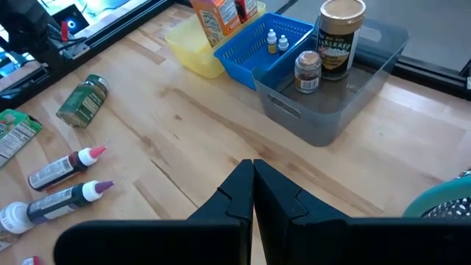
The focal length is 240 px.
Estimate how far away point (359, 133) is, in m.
0.341
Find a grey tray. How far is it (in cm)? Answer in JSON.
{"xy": [346, 82], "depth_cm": 39.8}
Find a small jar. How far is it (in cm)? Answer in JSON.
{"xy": [307, 71], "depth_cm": 36.1}
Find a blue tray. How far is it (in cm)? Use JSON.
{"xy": [263, 46], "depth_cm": 49.4}
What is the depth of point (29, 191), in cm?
40.3
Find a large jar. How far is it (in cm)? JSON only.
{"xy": [340, 37], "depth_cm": 33.5}
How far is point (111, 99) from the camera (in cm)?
50.3
